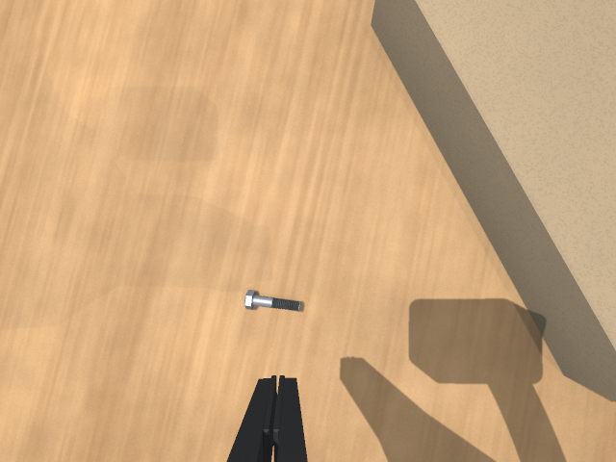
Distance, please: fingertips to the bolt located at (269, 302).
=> 8.2 cm
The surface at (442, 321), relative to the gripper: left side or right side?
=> Right
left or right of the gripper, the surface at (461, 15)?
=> Right
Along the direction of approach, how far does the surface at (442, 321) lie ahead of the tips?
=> 7.9 cm
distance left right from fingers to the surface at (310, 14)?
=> 1.3 cm right
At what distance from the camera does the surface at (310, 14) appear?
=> 19.1 cm
